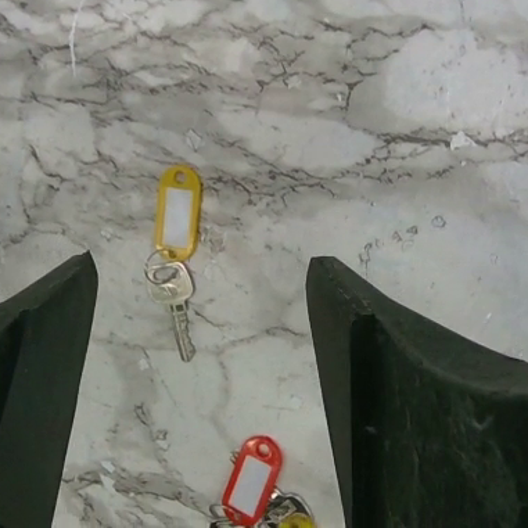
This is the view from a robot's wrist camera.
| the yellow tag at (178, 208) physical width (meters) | 0.022 |
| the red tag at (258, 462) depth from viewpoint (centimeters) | 27.8 |
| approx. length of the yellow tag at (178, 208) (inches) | 1.9 |
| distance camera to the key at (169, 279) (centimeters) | 28.1 |
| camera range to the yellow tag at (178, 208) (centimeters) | 27.5 |
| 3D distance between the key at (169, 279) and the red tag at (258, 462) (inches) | 4.1 |
